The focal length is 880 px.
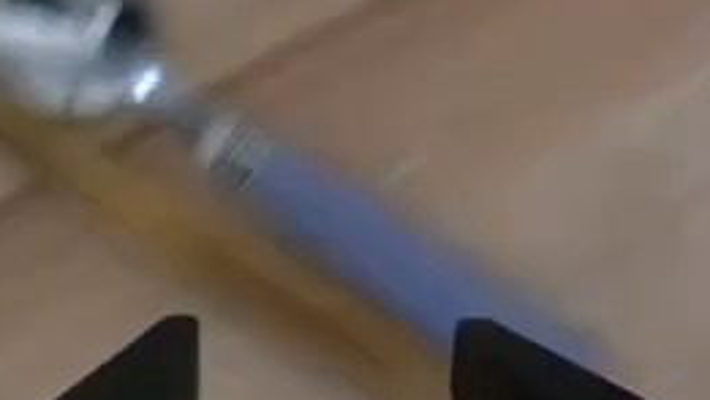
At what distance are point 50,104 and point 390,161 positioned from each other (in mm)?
74

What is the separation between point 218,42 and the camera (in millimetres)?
187

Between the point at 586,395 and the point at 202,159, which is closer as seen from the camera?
the point at 586,395

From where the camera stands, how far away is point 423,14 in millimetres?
189

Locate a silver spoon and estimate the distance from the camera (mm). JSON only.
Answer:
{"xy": [197, 121], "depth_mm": 187}

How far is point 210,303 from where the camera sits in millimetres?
187

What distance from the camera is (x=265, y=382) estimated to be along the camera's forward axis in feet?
0.62

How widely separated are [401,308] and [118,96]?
0.245 ft

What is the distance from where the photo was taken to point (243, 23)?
187 millimetres

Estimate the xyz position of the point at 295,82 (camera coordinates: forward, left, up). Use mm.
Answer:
(188, 13, 25)

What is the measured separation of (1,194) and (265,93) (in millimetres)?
62

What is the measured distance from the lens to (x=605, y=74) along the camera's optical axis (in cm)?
19.0

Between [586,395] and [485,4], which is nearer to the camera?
[586,395]

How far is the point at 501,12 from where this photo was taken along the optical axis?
0.620ft

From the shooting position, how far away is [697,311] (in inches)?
7.52

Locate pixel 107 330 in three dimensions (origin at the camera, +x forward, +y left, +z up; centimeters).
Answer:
(18.6, 5.4, -2.8)
